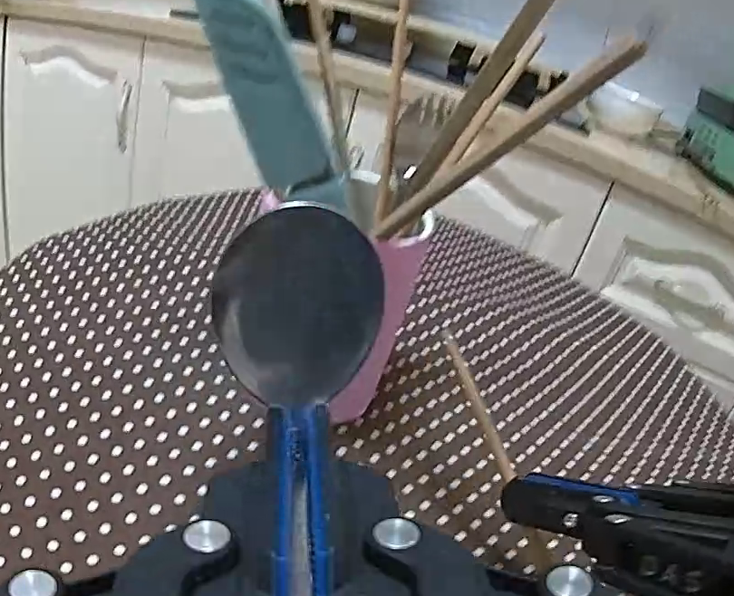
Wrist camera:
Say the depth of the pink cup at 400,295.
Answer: 0.259 m
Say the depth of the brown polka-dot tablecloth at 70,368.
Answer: 0.265 m
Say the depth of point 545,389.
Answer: 0.371 m
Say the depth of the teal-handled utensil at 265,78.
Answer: 0.158 m
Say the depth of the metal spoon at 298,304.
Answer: 0.132 m
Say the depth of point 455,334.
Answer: 0.395 m
